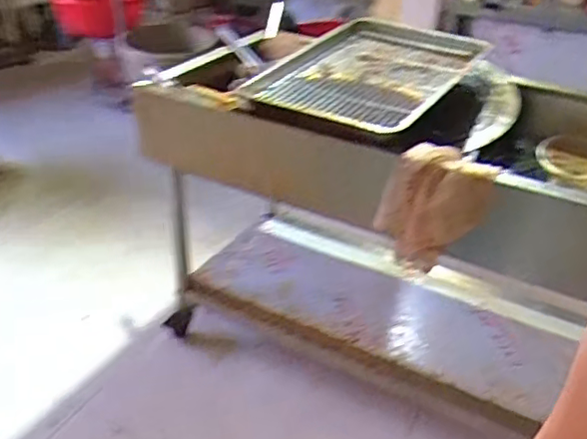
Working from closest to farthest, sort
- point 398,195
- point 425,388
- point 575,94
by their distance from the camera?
point 398,195, point 425,388, point 575,94

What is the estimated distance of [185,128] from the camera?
126.7 centimetres

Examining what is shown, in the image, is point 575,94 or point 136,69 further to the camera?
point 136,69

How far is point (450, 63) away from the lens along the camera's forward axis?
151.5cm

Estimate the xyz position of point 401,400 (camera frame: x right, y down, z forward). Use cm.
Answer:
(26.1, 43.7, 143.9)

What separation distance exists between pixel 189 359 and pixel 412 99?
937mm

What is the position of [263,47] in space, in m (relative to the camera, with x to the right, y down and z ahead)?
(-0.081, -0.456, 1.580)

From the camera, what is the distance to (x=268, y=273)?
1.783 m

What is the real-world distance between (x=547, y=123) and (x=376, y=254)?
671 millimetres

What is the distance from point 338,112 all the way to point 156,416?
90.8 centimetres

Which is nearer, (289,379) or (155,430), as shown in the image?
(155,430)

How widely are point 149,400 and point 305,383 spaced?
0.430 meters

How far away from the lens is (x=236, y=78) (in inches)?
65.84

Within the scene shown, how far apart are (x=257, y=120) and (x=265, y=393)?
739 mm

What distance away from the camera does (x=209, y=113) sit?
126.6 cm

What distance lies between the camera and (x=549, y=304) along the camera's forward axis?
1.700 metres

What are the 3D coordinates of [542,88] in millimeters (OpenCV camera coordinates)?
(628, -331, 1505)

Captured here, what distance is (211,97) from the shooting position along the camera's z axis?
51.83 inches

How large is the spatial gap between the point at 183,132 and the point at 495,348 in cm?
94.6

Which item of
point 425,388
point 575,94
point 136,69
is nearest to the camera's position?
point 425,388

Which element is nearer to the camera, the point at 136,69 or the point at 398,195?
the point at 398,195

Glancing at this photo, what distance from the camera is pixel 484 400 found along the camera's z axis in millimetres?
1437

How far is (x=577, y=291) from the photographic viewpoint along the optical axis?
1.196 m
